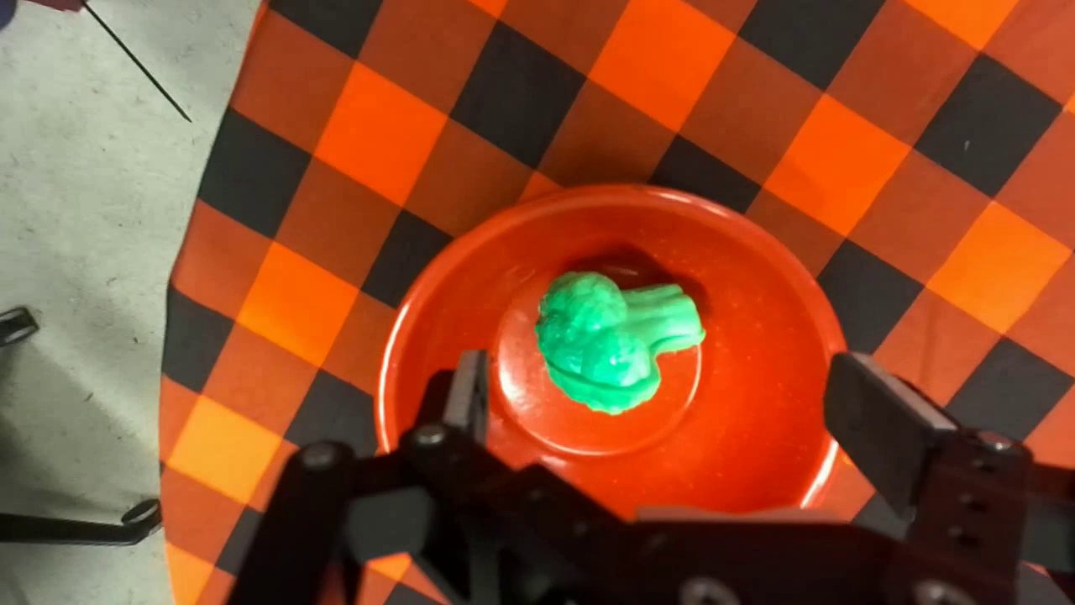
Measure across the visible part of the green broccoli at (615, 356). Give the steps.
Physical size ≈ 4.4 cm
Endpoints: (608, 412), (625, 291)
Apparent size = √((625 - 608)² + (412 - 291)²) = 122 px
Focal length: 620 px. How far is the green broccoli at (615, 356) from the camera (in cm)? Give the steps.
Distance = focal length × physical size / apparent size = 620 × 4.4 / 122 = 22.4 cm
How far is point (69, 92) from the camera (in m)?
0.966
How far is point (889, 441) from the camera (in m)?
0.134
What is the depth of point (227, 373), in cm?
27.7
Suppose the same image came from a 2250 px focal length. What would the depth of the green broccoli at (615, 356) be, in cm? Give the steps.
Distance = focal length × physical size / apparent size = 2250 × 4.4 / 122 = 81.1 cm
